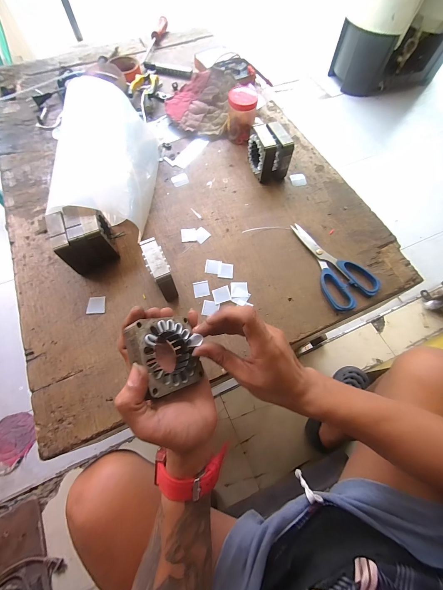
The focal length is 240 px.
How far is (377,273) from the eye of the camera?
0.410 metres

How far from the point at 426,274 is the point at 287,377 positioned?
1.445m

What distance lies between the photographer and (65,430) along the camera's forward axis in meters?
0.326

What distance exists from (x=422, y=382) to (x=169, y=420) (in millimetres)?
346

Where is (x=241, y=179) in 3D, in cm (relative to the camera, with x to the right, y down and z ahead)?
(4.2, -24.0, 50.1)

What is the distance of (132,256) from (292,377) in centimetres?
32.6

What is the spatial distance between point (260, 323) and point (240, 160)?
16.87 inches

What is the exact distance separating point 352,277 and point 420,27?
2353 mm

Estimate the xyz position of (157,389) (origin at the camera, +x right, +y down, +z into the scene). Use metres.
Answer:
(-0.059, 0.087, 0.222)

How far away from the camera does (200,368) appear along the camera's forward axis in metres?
0.275

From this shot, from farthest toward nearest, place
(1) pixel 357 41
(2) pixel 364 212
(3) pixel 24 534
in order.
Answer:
(1) pixel 357 41
(3) pixel 24 534
(2) pixel 364 212

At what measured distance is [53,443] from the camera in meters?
0.320

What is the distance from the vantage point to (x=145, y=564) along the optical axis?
24.4cm

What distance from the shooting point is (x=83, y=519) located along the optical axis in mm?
287

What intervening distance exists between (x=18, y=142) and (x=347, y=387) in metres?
0.782

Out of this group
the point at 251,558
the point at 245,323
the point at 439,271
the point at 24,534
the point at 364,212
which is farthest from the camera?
the point at 439,271

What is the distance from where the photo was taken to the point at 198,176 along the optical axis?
19.77 inches

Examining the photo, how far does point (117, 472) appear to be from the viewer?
316 millimetres

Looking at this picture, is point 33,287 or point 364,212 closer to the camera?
point 33,287

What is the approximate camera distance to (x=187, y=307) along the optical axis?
39.0cm

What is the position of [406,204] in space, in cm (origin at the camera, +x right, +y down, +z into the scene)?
(105.8, -51.9, 138.1)

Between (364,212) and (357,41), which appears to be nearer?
(364,212)
